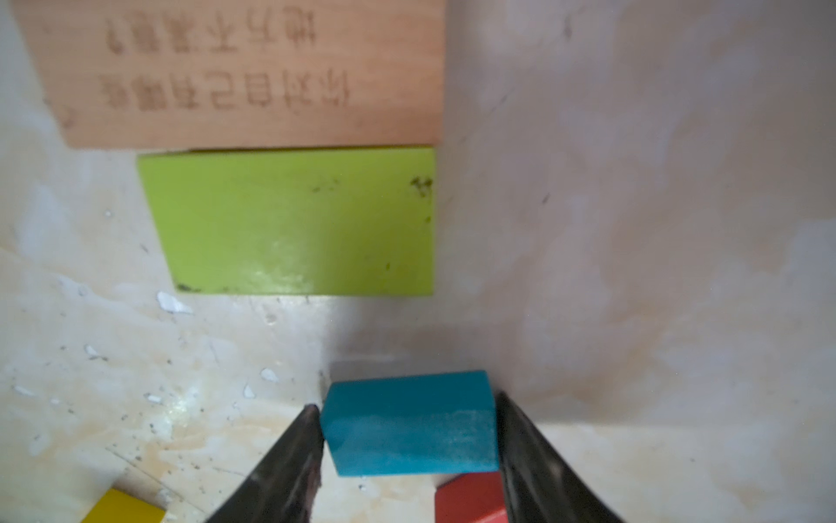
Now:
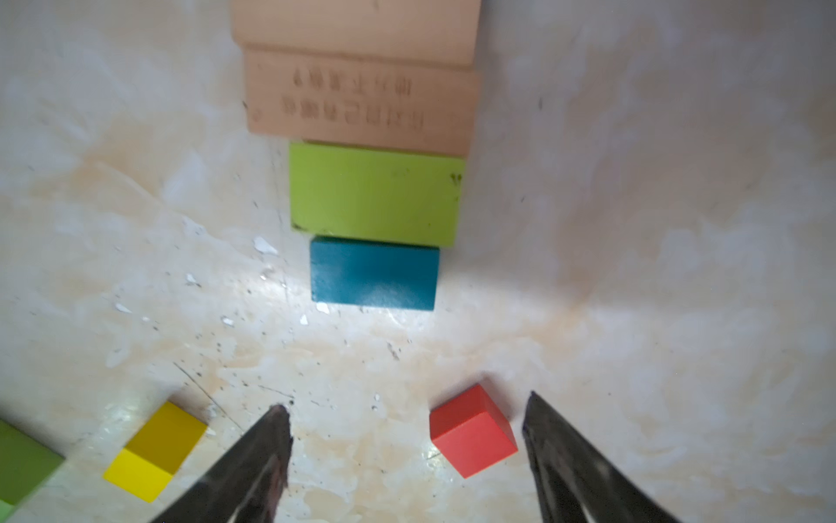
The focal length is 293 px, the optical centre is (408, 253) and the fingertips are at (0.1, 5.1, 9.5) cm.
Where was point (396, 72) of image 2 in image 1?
[281, 2]
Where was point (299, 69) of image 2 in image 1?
[112, 23]
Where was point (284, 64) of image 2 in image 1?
[87, 18]
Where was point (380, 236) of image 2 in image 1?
[314, 290]
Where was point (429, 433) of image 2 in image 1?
[437, 512]
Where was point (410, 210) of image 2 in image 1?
[352, 247]
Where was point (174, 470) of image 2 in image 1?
out of view
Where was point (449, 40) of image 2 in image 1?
out of view
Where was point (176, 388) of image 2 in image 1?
[117, 475]
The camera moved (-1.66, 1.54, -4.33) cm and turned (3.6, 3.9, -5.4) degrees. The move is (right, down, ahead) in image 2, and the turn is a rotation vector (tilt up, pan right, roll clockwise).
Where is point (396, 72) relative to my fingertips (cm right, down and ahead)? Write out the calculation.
Match in image 1: (281, 2)
Lens distortion: small
Corrected for the turn = (281, 2) rotated by (-3.6, -3.9, 5.4) degrees = (287, 15)
Shift in x = 287 - 396 = -109 px
Pixels from centre = 287 - 408 = -121 px
Depth = (focal length * move right - pixels from centre * move ahead) / shift = (293 * (-1.66) - (-121) * (-4.33)) / (-109) = (-486.38 - 523.93) / (-109) = -1010.31 / (-109) = 9.3 cm
Right of the camera ≈ -0.4 cm
Down from the camera ≈ -5.3 cm
Offset = (right, down, depth) - fingertips = (-0.4, -5.3, 9.3) - (0.1, 5.1, 9.5) = (-0.5, -10.4, -0.2) cm
Between the fingers? no
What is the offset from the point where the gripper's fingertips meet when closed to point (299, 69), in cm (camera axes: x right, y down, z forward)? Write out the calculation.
Match in image 1: (112, 23)
Lens distortion: small
Corrected for the turn = (112, 23) rotated by (-3.6, -3.9, 5.4) degrees = (109, 9)
Shift in x = 109 - 299 = -190 px
Pixels from centre = 109 - 408 = -299 px
Depth = (focal length * move right - pixels from centre * move ahead) / shift = (293 * (-1.66) - (-299) * (-4.33)) / (-190) = (-486.38 - 1294.67) / (-190) = -1781.05 / (-190) = 9.4 cm
Right of the camera ≈ -3.5 cm
Down from the camera ≈ -5.5 cm
Offset = (right, down, depth) - fingertips = (-3.5, -5.5, 9.4) - (0.1, 5.1, 9.5) = (-3.6, -10.6, -0.1) cm
Between the fingers? no
